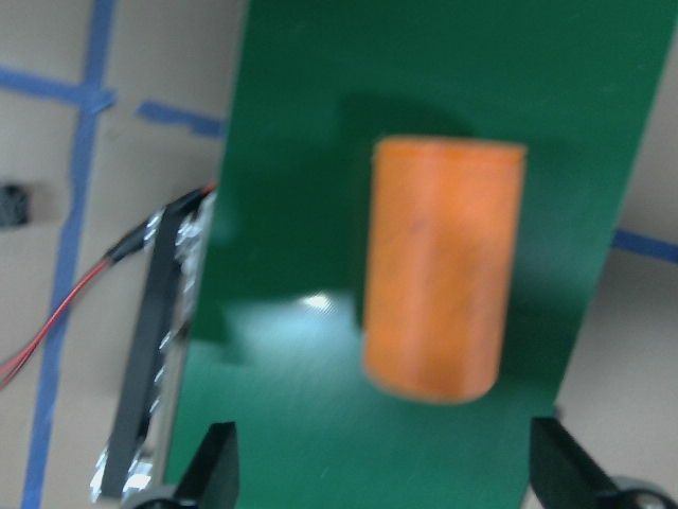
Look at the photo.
Question: I'm trying to aim at the orange cylinder — tell me the sideways and up/down shift.
Answer: 1.9 cm to the right, 5.3 cm up

